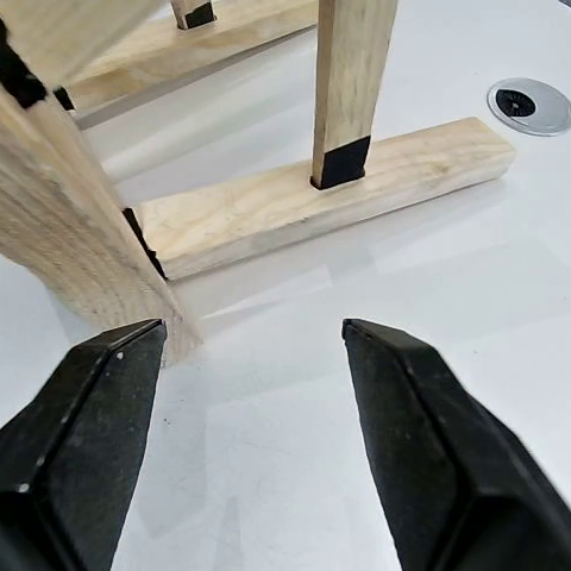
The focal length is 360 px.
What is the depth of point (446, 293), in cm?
19.6
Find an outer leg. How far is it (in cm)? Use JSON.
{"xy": [355, 26], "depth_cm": 13.5}
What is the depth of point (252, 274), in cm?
20.1
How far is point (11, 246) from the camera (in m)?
0.10
